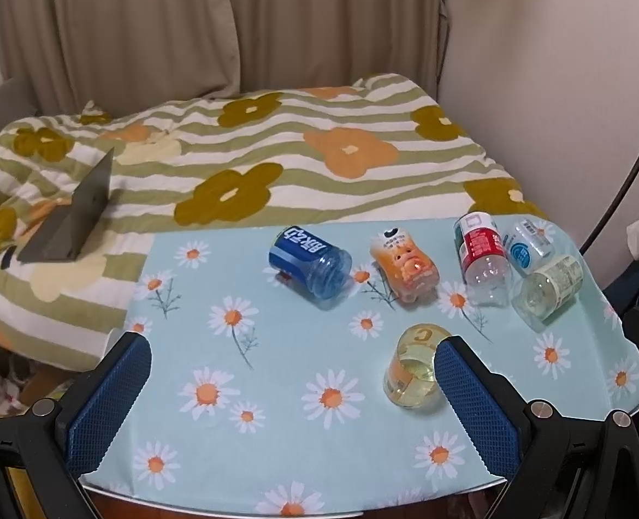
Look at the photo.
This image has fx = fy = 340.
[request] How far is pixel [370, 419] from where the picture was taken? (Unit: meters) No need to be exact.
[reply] That's 0.32 meters.
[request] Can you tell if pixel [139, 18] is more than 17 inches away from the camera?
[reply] yes
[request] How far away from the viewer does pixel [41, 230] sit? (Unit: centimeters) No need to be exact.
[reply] Somewhere near 76 centimeters.
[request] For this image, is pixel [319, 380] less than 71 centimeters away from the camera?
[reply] yes
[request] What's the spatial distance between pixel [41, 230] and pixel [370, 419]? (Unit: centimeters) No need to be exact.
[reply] Somewhere around 102 centimeters.
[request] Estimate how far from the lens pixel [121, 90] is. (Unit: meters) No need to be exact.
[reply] Somewhere near 1.29 meters.
